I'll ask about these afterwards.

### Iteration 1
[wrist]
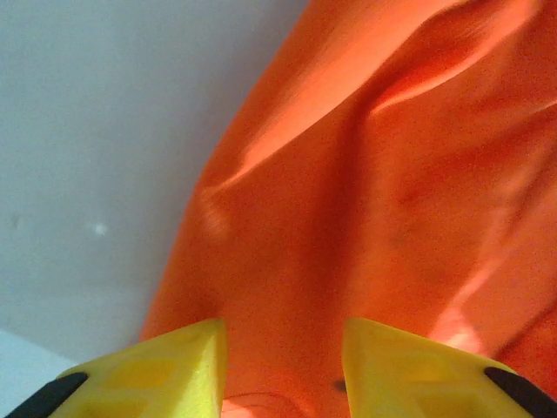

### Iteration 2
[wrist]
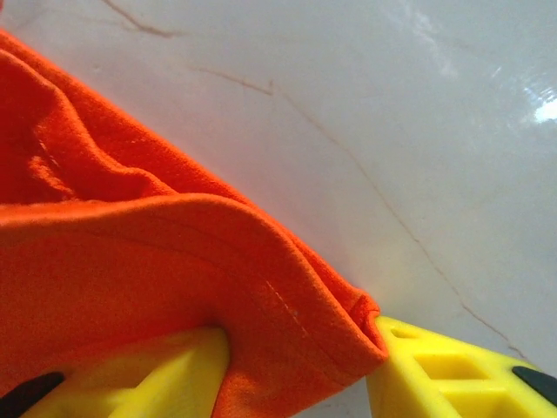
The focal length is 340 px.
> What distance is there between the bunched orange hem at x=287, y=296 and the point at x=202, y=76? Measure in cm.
around 4.6 cm
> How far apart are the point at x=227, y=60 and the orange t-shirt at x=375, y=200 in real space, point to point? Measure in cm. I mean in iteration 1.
around 5.6 cm
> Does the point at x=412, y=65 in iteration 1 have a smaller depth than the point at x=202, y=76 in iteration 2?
nope
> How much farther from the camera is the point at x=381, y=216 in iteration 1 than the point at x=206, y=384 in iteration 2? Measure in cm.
2.7 cm
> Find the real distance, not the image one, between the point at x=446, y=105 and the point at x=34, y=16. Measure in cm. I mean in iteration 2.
around 7.7 cm
